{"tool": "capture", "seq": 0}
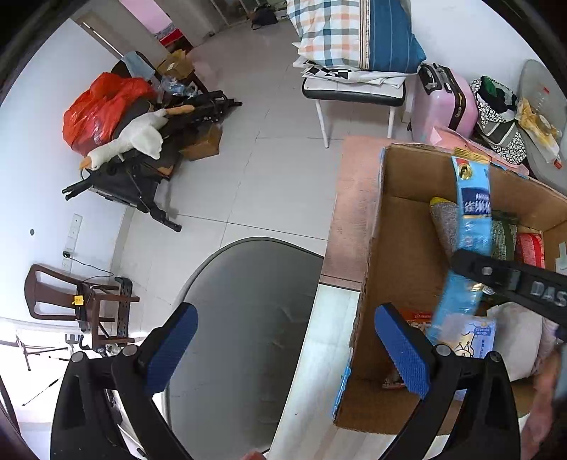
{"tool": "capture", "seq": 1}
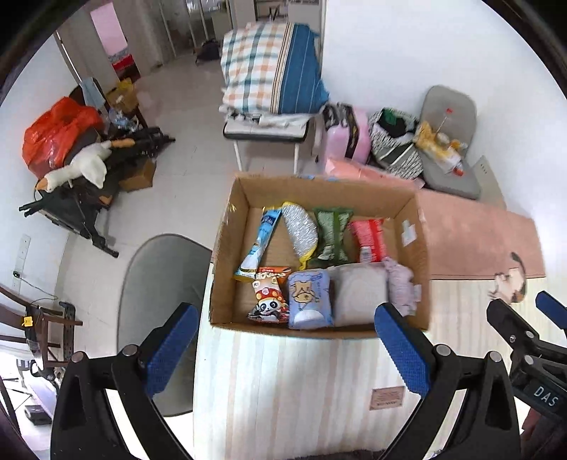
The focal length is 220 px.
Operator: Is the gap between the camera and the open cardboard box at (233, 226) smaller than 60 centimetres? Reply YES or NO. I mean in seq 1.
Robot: YES
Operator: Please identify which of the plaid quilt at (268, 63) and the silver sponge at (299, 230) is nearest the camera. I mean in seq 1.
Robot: the silver sponge
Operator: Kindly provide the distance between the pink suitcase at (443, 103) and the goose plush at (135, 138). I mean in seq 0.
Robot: 141.1 centimetres
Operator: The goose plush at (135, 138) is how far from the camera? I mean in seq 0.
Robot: 85.4 centimetres
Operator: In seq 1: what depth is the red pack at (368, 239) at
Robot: 38.1 centimetres
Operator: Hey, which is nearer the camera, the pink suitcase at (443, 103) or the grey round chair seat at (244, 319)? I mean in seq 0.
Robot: the grey round chair seat
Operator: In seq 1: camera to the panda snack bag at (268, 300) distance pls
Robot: 33.9 centimetres
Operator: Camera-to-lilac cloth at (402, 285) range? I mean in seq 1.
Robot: 32.3 centimetres
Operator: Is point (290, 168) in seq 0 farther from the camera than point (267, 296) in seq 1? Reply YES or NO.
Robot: YES
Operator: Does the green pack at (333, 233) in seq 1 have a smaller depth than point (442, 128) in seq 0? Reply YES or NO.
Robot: YES
